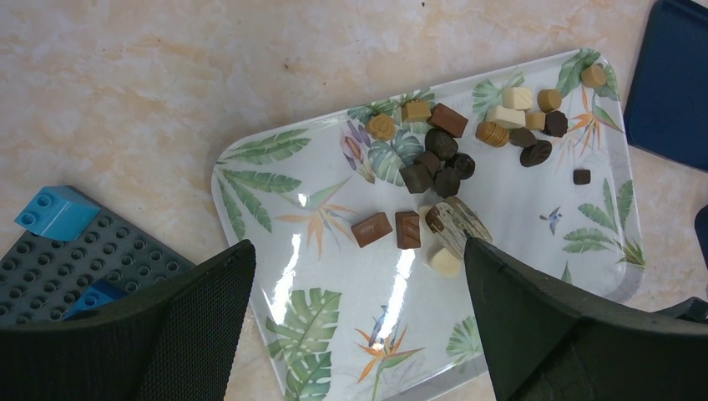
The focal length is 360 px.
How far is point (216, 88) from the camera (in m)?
0.314
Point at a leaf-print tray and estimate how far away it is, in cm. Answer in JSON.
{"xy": [367, 325], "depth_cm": 36.3}
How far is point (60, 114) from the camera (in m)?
0.285
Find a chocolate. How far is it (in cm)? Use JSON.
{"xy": [372, 229], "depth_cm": 33.6}
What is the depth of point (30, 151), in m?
0.282
